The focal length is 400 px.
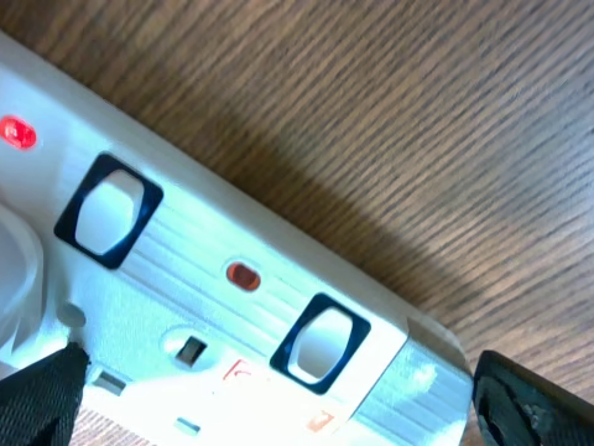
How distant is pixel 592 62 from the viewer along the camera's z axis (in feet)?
0.28

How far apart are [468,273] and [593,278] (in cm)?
3.1

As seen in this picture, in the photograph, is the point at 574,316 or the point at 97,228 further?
the point at 574,316

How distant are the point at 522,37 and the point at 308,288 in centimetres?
6.9

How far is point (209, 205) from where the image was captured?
85 millimetres

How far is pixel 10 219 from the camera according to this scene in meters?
0.07

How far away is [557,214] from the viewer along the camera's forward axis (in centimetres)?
9.9

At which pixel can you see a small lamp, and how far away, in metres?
[15, 130], 0.077 metres

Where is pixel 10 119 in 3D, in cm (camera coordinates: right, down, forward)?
(-5.8, -2.1, 7.7)

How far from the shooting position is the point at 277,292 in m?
0.09

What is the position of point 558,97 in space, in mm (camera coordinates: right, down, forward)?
(57, -27, 89)

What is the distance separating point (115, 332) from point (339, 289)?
0.172 ft

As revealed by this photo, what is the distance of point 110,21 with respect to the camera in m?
0.09

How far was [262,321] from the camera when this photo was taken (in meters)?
0.09

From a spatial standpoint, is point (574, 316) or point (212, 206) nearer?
point (212, 206)

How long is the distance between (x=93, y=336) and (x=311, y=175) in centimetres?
6.4

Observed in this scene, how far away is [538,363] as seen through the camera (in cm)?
11.7
